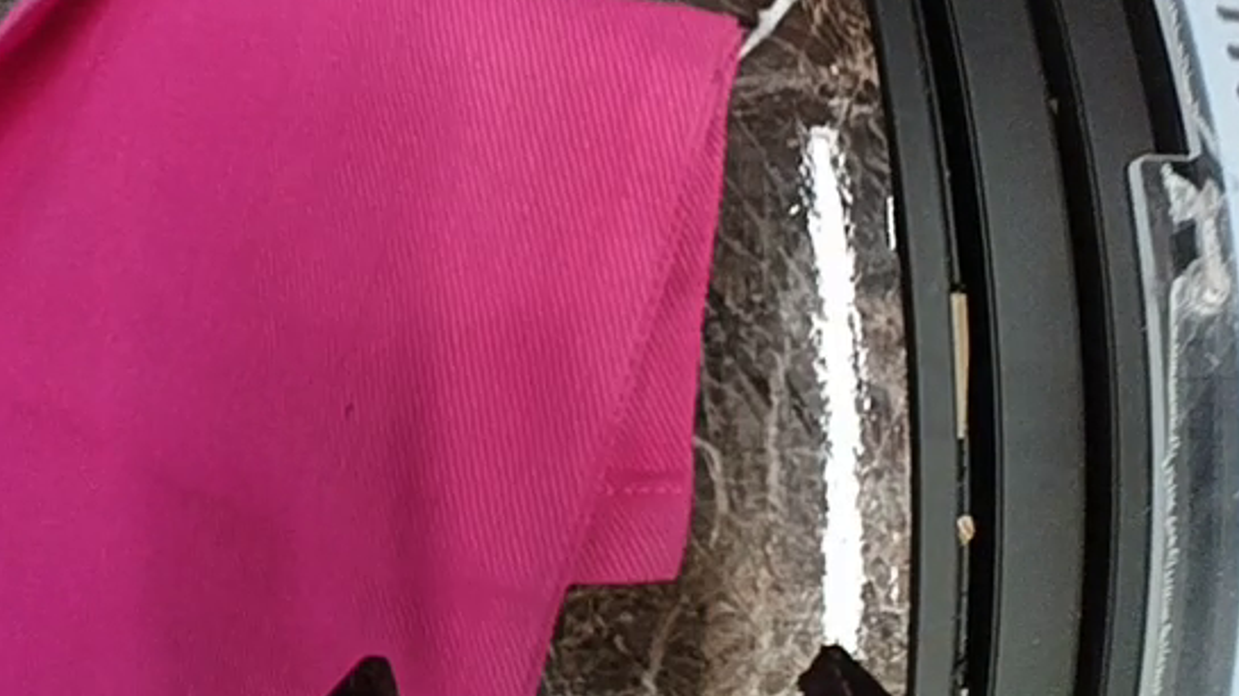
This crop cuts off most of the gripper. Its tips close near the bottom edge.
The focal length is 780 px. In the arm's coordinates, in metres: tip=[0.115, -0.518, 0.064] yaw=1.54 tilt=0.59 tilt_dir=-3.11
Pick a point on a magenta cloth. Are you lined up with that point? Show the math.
Magenta cloth: at (294, 246)
Going straight down, the gripper lands at: (612, 608)
Error right in the image ≈ -0.056 m
Error up in the image ≈ 0.067 m
Image right, in the arm's axes = (cos(yaw), sin(yaw)) = (cos(1.54), sin(1.54)) = (0.031, 1.000)
Image up, in the arm's axes = (-sin(yaw), cos(yaw)) = (-1.000, 0.031)
Move = error right × image right + error up × image up = -0.056 × (0.031, 1.000) + 0.067 × (-1.000, 0.031) = (-0.069, -0.054) m
New position = tip + move = (0.115, -0.518) + (-0.069, -0.054) = (0.046, -0.572) m
Distance to move = √((-0.069)² + (-0.054)²) = 0.088 m
Lined up (within 0.02 m)? 0.088 ≥ 0.02, so no
